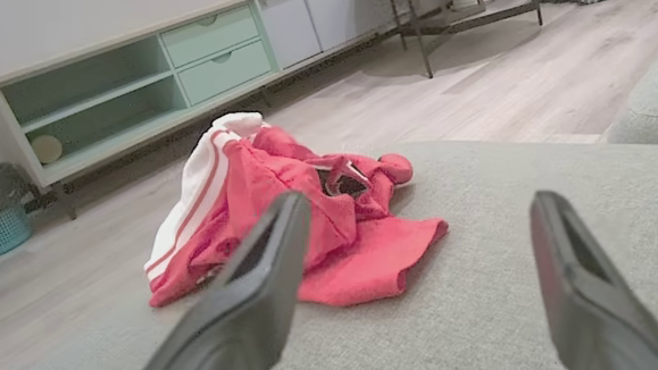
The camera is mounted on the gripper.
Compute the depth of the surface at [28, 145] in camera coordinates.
Looks like 1.89 meters.

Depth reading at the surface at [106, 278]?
Depth: 1.48 meters.

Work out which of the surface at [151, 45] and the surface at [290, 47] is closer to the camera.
The surface at [151, 45] is closest.

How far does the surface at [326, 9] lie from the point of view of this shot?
The surface at [326, 9] sits about 2.52 meters away.

